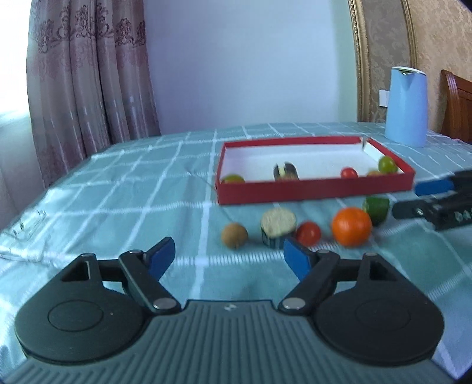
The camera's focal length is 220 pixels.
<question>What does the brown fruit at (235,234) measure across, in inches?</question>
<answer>1.0 in.</answer>
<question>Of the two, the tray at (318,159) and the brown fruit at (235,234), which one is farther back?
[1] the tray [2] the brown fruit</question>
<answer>1</answer>
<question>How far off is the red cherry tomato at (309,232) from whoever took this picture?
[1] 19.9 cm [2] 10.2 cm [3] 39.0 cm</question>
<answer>1</answer>
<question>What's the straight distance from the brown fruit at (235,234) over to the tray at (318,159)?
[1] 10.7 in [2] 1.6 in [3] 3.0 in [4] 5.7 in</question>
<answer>1</answer>
